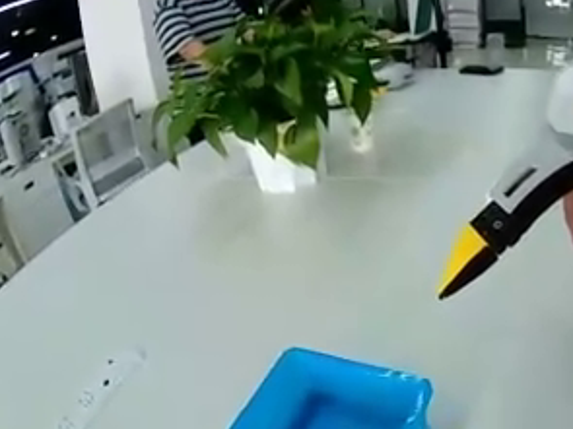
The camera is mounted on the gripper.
- what is distance between pixel x=472, y=117 and pixel x=100, y=121
Use cm.
- 206.5cm
- Calculate the distance from pixel x=525, y=412 to pixel x=327, y=218. Use cm.
- 40.6cm
- Pixel x=136, y=367 to pixel x=375, y=117, how far, in cm?
- 85.3cm
- I need to know which of pixel x=525, y=412 and pixel x=100, y=121 is farther from the camera.
- pixel x=100, y=121
- What depth does the camera see pixel x=472, y=117 at, in cm?
- 89.5cm
- Checking: how far is pixel x=375, y=117 from my camera right now, in cm?
- 104.7cm
